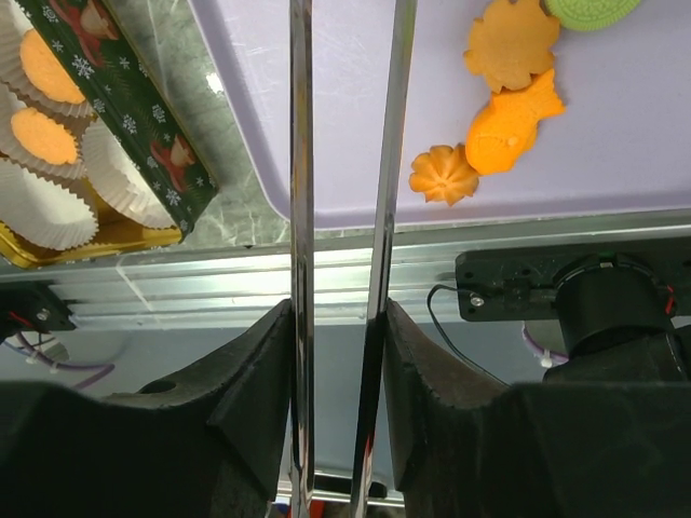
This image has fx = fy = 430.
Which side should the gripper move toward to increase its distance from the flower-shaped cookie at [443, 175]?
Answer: left
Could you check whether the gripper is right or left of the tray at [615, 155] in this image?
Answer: left
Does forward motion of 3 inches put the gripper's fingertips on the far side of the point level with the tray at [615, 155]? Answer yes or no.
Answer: no
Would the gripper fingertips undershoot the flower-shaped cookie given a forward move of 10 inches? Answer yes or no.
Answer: no
